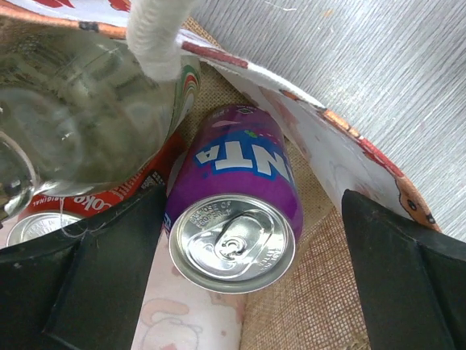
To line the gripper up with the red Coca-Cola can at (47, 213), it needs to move three inches to the left.
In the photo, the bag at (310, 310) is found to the right of the gripper.
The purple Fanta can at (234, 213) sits five inches from the camera.
